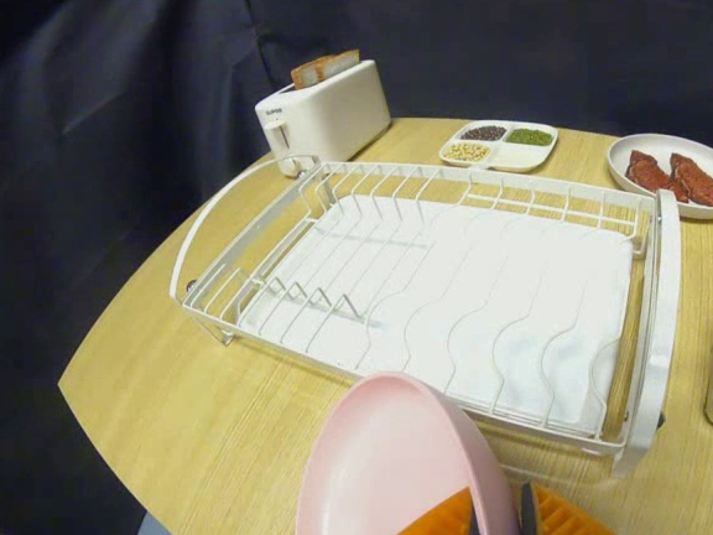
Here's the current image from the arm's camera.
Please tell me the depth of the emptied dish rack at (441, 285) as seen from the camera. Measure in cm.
About 35.6 cm.
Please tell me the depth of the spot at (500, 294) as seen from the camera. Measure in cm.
About 32.5 cm.
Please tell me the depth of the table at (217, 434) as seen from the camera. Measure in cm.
About 32.1 cm.
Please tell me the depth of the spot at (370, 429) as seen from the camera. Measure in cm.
About 21.6 cm.
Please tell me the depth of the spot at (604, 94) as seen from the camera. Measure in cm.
About 51.8 cm.
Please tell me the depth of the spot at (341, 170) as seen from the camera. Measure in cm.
About 46.3 cm.
